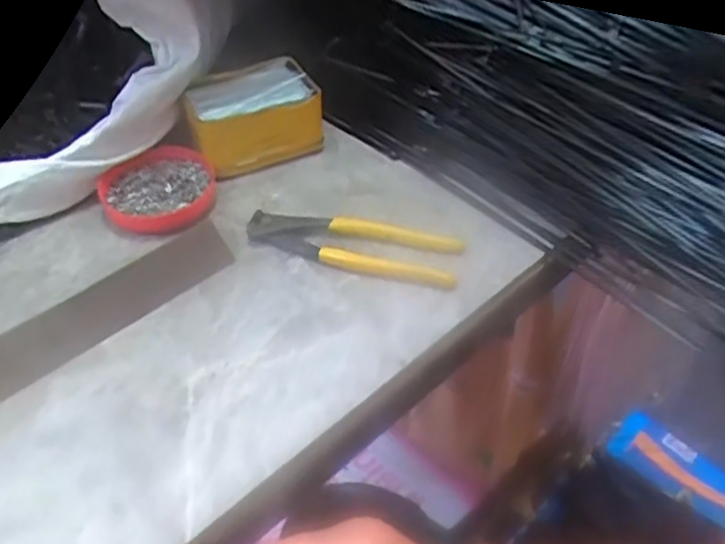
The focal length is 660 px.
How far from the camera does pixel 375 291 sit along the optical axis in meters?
0.484

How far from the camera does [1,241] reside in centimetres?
53.2

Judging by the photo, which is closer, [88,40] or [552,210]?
[552,210]

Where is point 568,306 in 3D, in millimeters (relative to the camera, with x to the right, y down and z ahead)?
(277, 47, 886)

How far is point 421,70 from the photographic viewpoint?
606 millimetres

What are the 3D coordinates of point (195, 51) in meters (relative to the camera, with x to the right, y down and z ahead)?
(-0.143, -0.189, 0.564)

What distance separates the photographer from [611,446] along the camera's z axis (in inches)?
47.70

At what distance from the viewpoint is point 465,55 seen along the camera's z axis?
1.934ft

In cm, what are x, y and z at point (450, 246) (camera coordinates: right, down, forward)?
(6.7, -2.0, 50.7)

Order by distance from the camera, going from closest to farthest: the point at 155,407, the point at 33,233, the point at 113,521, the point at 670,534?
the point at 113,521
the point at 155,407
the point at 33,233
the point at 670,534

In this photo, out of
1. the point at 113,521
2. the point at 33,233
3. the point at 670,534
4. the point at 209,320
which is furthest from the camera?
the point at 670,534

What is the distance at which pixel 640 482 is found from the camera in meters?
1.203

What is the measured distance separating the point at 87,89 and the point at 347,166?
0.237 m

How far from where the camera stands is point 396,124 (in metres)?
0.609

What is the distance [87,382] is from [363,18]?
16.26 inches

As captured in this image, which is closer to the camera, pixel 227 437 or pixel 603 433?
pixel 227 437

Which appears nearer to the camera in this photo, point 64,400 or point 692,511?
point 64,400

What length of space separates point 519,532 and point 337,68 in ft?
2.942

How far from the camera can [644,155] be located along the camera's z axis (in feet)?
1.680

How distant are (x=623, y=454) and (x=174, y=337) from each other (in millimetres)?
1014

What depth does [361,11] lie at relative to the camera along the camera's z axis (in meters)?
0.629

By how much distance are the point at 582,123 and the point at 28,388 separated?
0.462 m

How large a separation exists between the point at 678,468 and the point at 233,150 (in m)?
1.112
